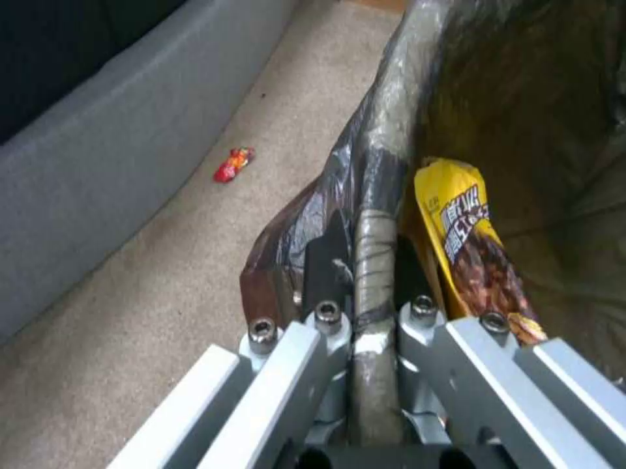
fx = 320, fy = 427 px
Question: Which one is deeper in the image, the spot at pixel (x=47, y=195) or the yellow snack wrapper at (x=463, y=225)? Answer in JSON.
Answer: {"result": "spot at pixel (x=47, y=195)"}

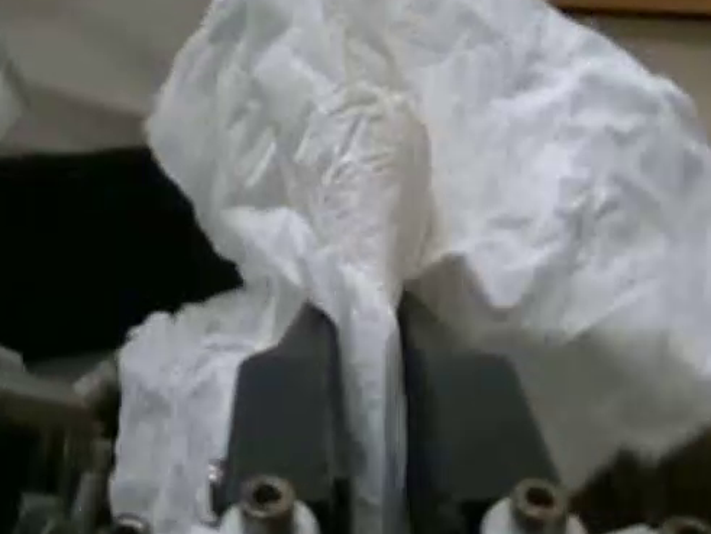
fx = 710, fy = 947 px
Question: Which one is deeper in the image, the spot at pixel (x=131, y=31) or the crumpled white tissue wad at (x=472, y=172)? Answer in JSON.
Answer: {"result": "spot at pixel (x=131, y=31)"}

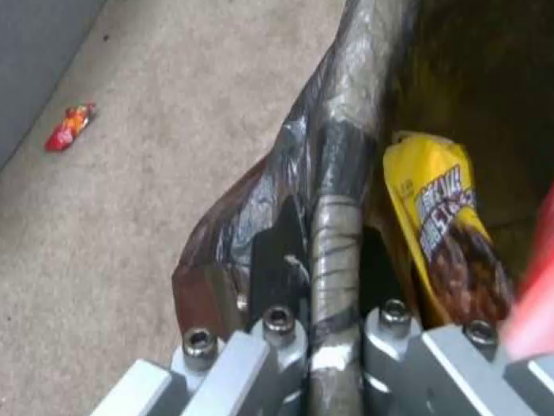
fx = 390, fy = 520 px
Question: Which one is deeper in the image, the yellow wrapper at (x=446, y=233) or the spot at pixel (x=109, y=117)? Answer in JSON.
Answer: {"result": "spot at pixel (x=109, y=117)"}

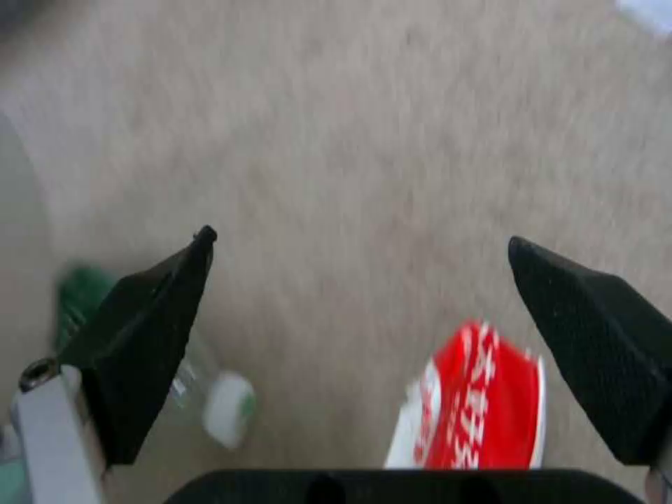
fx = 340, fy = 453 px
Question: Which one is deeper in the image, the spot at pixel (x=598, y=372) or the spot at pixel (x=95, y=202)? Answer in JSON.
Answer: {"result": "spot at pixel (x=95, y=202)"}

